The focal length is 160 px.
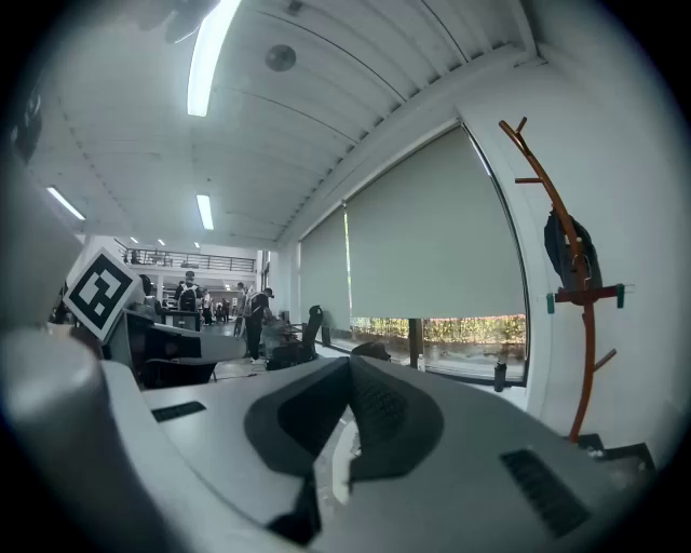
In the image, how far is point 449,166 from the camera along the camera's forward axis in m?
1.097

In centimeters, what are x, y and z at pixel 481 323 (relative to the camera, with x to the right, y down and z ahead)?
(107.7, 36.8, 108.5)

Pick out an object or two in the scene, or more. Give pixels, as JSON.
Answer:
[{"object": "rack", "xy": [572, 233]}]

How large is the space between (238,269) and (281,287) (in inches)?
66.13

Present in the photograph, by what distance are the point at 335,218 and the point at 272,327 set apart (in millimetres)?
2231

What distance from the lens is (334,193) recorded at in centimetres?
225.4

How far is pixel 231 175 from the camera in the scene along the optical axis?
1795mm

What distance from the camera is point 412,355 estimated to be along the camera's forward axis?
133.7cm

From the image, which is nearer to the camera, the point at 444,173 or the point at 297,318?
the point at 444,173

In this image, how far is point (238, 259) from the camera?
4275 mm

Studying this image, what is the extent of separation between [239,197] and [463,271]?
3.216 m

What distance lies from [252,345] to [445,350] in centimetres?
315.1

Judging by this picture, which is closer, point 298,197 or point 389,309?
point 389,309

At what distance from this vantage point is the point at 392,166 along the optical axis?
1597 mm

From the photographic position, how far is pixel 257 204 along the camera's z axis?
8.552 ft

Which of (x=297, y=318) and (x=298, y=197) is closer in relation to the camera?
(x=298, y=197)

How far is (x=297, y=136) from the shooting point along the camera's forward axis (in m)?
1.463

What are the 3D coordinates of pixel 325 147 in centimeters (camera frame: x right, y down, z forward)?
(-27.6, -160.8, 168.7)
